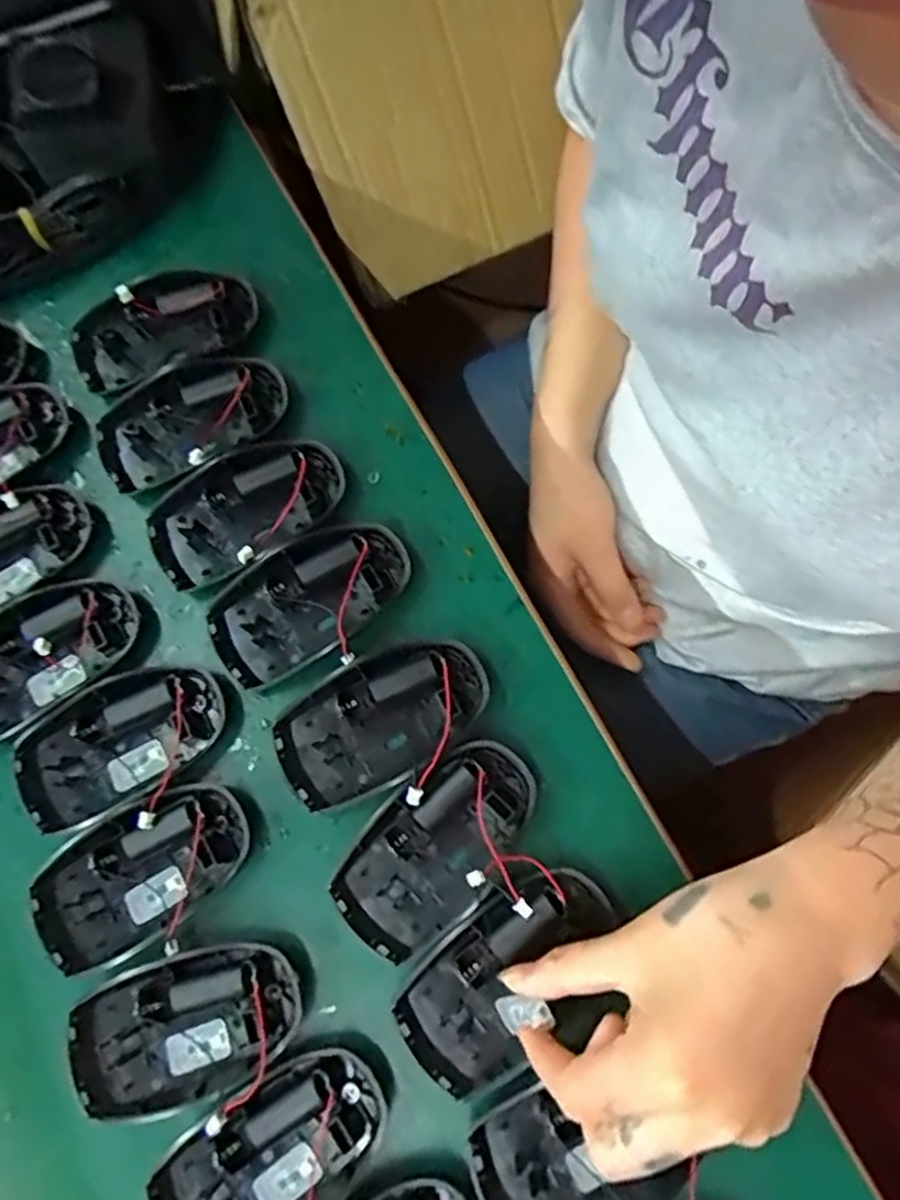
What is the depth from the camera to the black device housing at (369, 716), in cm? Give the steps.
Edge pixels: (279, 761), (488, 678)
Physical span across the line of sight ~ 10.8 cm
Apparent span = sqrt((488 - 279)**2 + (761 - 678)**2) = 225 px
Focal length ~ 710 px
Depth = focal length * physical span / apparent span = 710 * 10.8 / 225 = 34.1 cm
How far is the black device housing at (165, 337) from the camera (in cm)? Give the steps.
Edge pixels: (74, 361), (253, 288)
Physical span across the line of sight ~ 10.9 cm
Apparent span = sqrt((253 - 74)**2 + (361 - 288)**2) = 193 px
Depth = focal length * physical span / apparent span = 710 * 10.9 / 193 = 40.1 cm
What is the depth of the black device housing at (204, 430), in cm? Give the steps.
Edge pixels: (101, 459), (279, 372)
Physical span across the line of sight ~ 10.8 cm
Apparent span = sqrt((279 - 101)**2 + (459 - 372)**2) = 198 px
Depth = focal length * physical span / apparent span = 710 * 10.8 / 198 = 38.7 cm
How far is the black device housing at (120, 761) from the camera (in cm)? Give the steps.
Edge pixels: (21, 796), (218, 684)
Physical span across the line of sight ~ 11.0 cm
Apparent span = sqrt((218 - 21)**2 + (796 - 684)**2) = 227 px
Depth = focal length * physical span / apparent span = 710 * 11.0 / 227 = 34.4 cm
